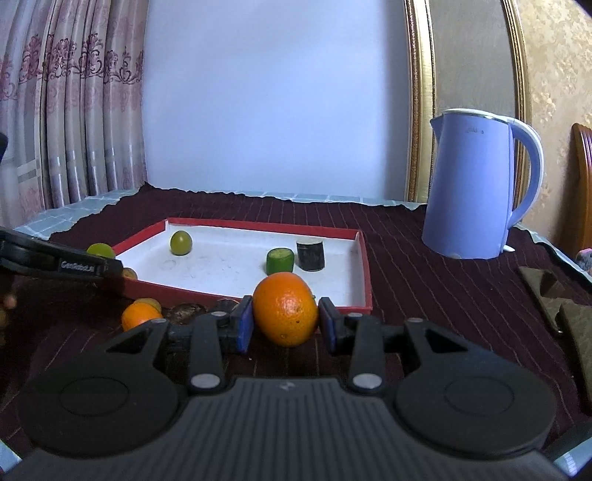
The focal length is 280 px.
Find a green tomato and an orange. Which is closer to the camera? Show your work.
Green tomato: pixel (181, 242), depth ≈ 36.7 cm
Orange: pixel (284, 306), depth ≈ 12.0 cm
Comparison: 12.0 < 36.7
Answer: orange
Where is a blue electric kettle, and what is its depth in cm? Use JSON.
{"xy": [469, 214], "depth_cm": 33.7}
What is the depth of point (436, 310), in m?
0.25
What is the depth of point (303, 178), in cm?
98.9
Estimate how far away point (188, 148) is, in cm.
112.0
